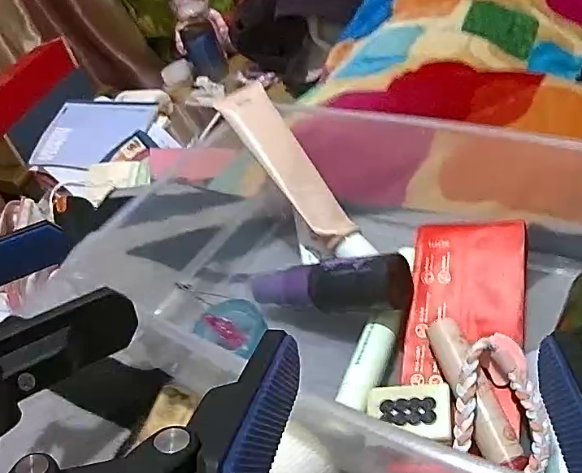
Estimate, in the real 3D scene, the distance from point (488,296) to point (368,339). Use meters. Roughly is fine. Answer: 0.06 m
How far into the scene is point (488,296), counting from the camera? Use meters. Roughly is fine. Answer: 0.21 m
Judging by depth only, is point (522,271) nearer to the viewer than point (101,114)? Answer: yes
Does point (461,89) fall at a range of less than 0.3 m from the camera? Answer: no
